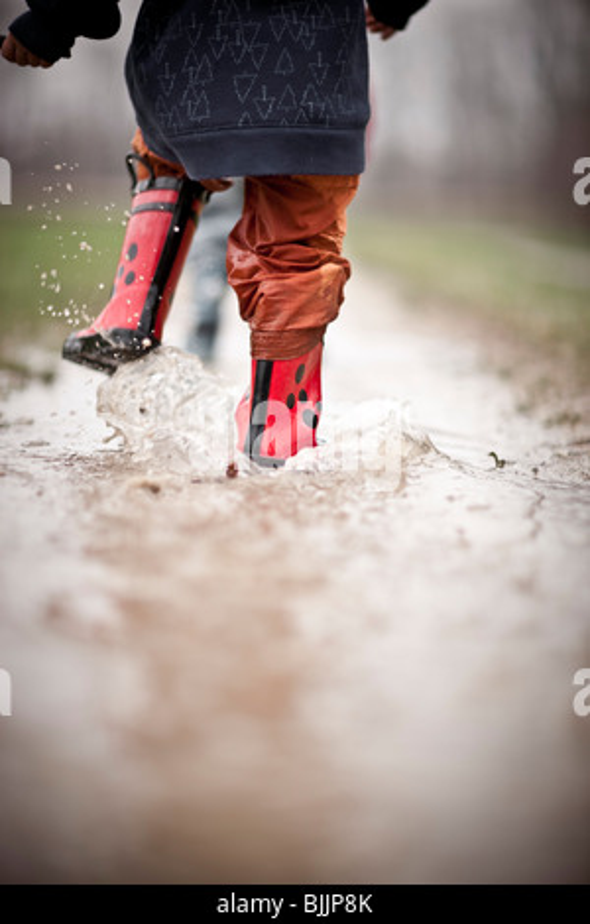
### Estimate depth: the red rain boot near x=142, y=272. A rough figure will do.
47 inches.

### Estimate depth: the boot sole near x=107, y=348. A rough figure will do.
46 inches.

### Estimate depth: the spot at pixel x=252, y=105. A rough figure will do.
41 inches.

### Estimate depth: the spot at pixel x=8, y=580. A rough figure will do.
33 inches.

### Estimate depth: the spot at pixel x=103, y=714. A rough figure will do.
29 inches.

### Estimate depth: the spot at pixel x=313, y=248. A rough figure will do.
44 inches.

